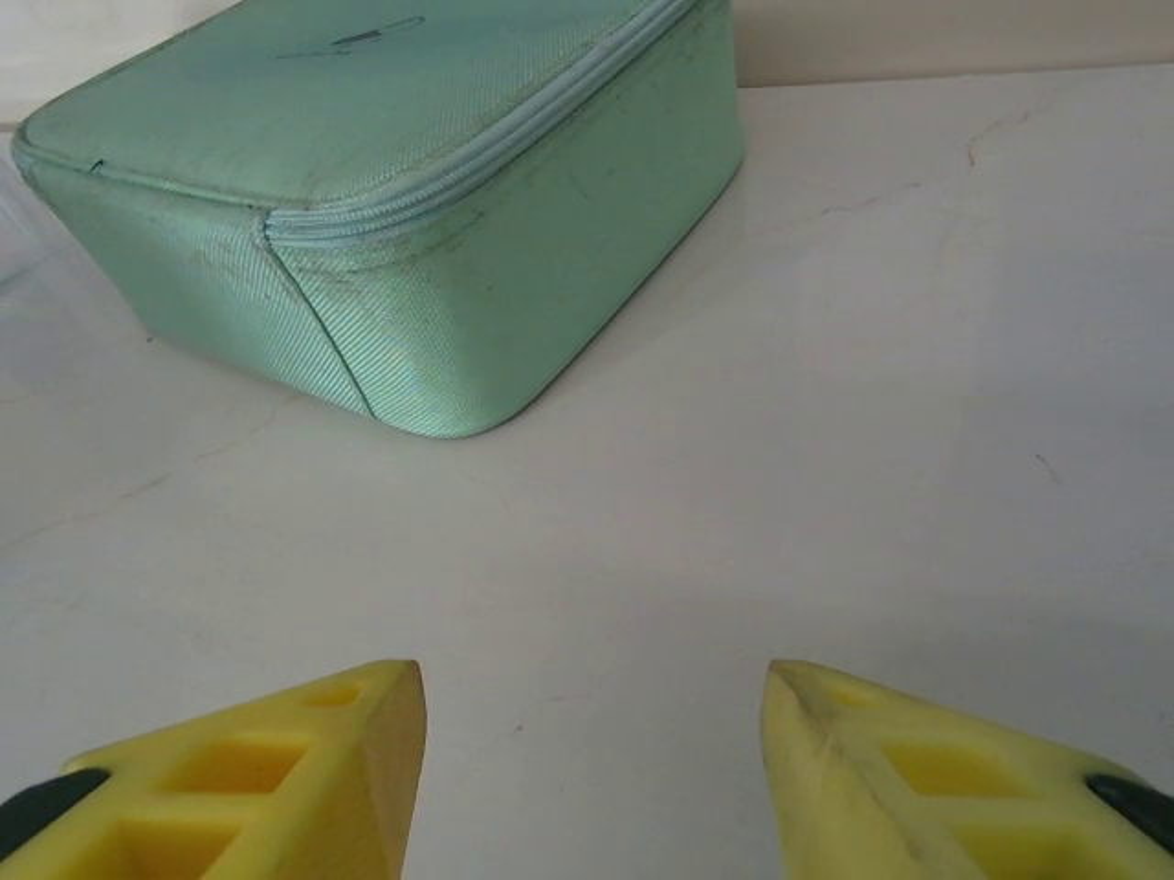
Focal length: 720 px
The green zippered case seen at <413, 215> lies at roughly 191mm from the camera.
